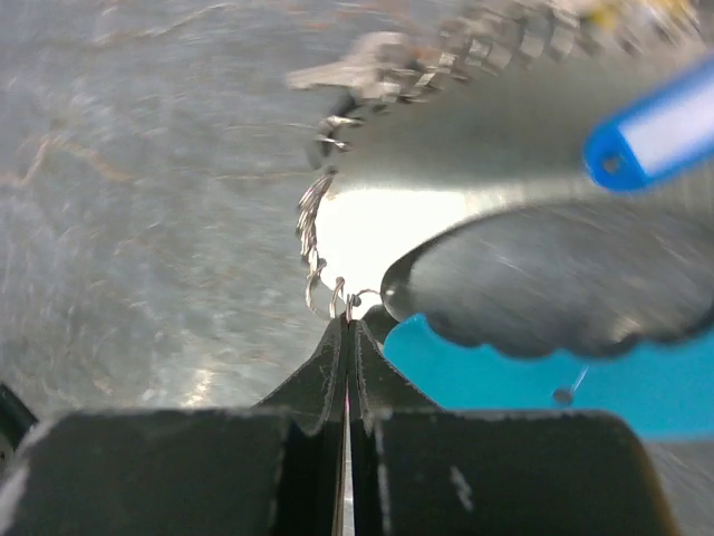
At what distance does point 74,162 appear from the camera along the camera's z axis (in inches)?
9.97

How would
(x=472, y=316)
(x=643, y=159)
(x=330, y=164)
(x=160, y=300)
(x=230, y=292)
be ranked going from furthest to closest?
(x=160, y=300), (x=230, y=292), (x=330, y=164), (x=472, y=316), (x=643, y=159)

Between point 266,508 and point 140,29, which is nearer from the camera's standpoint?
point 266,508

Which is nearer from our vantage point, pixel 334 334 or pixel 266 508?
pixel 266 508

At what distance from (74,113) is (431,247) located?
8.88 inches

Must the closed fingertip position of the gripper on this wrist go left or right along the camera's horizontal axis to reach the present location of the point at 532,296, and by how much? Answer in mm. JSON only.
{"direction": "right", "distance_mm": 63}

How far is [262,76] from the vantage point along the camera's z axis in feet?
0.625

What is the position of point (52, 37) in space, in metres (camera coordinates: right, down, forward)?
(-0.177, -0.136, 0.253)

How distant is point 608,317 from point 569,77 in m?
0.078

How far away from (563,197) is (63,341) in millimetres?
291

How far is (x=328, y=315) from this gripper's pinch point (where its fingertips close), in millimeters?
38

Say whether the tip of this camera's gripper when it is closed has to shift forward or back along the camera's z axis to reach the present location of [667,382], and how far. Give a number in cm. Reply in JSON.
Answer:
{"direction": "back", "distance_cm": 1.8}

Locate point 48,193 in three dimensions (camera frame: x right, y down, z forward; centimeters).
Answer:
(-18.9, -4.6, 26.7)

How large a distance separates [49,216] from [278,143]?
6.93 inches

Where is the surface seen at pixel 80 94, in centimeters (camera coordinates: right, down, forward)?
(-15.6, -9.9, 24.6)

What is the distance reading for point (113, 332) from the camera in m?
0.249

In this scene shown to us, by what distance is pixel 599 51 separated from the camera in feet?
0.438

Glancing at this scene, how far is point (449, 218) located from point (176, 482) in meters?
0.139

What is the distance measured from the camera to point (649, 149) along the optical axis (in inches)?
4.92

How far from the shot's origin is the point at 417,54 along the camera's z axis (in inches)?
6.29

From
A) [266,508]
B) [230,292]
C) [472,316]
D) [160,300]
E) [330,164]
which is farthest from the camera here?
[160,300]

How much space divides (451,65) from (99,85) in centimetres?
19.7

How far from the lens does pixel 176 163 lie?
0.713 ft

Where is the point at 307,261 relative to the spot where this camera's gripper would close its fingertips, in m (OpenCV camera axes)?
(-0.018, -0.024, 0.038)

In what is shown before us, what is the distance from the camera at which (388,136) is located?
0.166 meters

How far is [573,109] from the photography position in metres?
0.138

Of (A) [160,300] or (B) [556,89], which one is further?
(A) [160,300]
